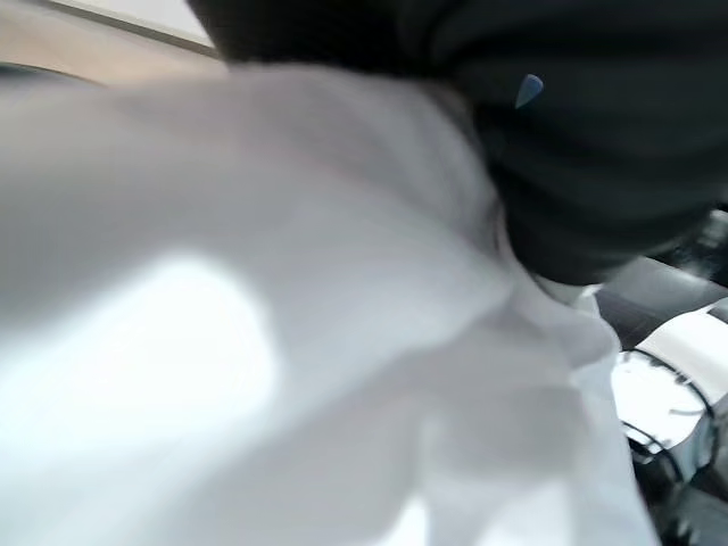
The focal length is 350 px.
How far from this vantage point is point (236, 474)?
81mm

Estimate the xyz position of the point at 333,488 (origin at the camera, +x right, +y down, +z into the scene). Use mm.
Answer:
(-9, 47, 87)

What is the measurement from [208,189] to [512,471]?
10.8 cm

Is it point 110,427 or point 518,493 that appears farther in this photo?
point 518,493

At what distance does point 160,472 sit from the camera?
3.01 inches

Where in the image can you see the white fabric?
(284, 364)

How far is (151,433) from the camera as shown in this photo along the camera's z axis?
0.077m

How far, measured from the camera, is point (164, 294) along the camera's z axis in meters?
0.080

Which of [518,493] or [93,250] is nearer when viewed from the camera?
[93,250]

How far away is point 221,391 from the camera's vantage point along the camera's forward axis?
0.270 ft

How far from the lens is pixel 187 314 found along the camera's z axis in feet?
0.264

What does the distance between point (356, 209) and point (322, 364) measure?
4.1 centimetres

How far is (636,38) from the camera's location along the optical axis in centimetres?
6.1

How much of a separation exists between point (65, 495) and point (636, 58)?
13.4cm

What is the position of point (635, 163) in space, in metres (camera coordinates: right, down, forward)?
(0.056, -0.028, 0.077)

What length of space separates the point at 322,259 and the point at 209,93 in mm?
48

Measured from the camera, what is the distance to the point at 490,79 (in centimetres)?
7.9
